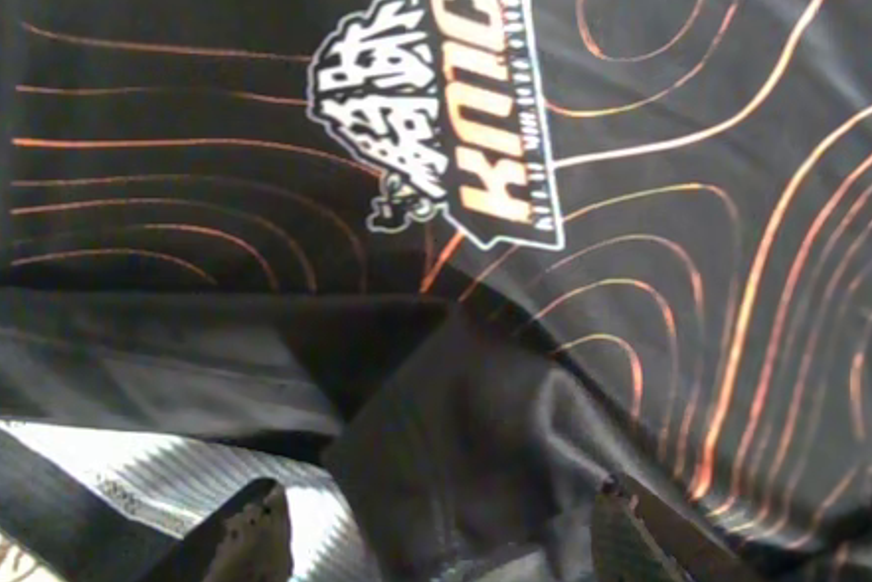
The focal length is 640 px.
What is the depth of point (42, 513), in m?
0.135
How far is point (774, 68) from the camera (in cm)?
17.9
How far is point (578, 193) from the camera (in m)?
0.166
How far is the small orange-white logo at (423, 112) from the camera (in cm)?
16.0
